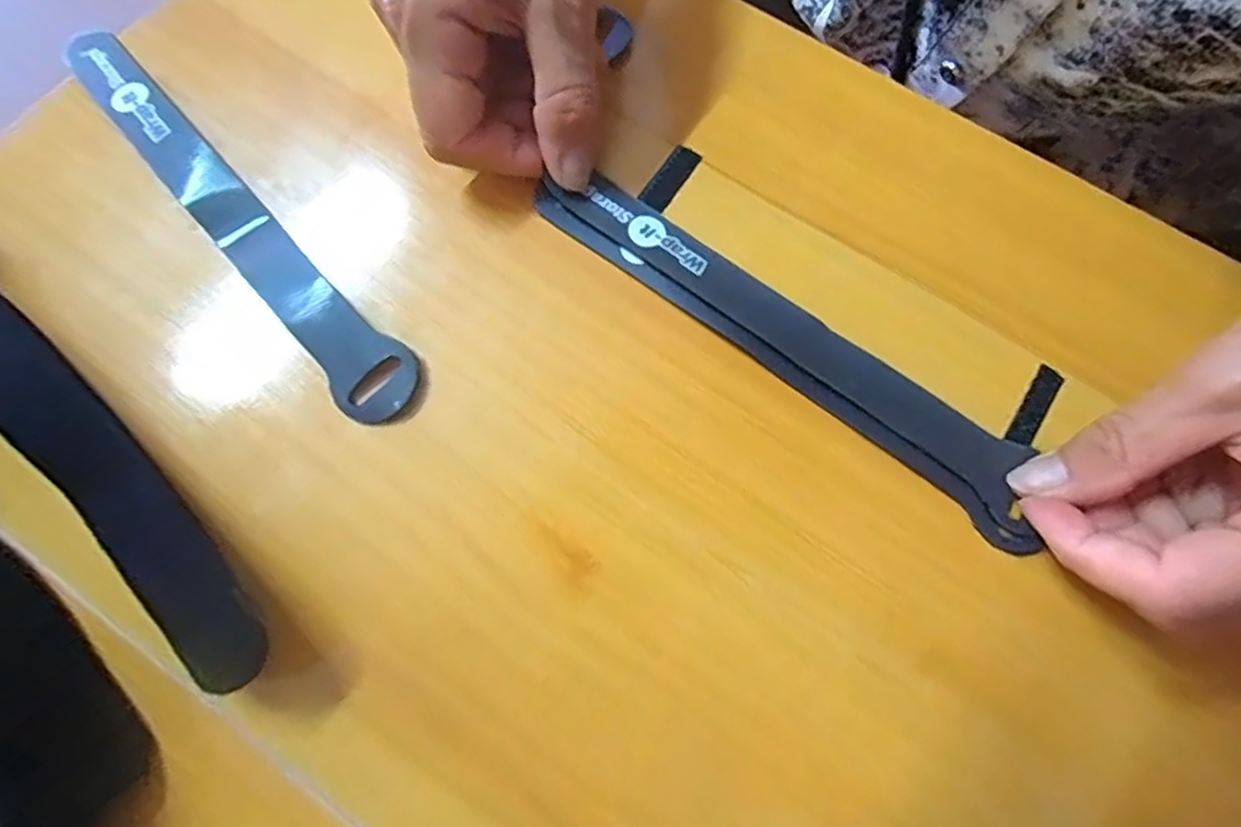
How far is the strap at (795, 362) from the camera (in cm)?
22.8
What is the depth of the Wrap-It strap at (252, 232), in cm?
23.4
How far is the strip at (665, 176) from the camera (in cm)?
24.9
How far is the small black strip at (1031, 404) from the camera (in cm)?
22.4
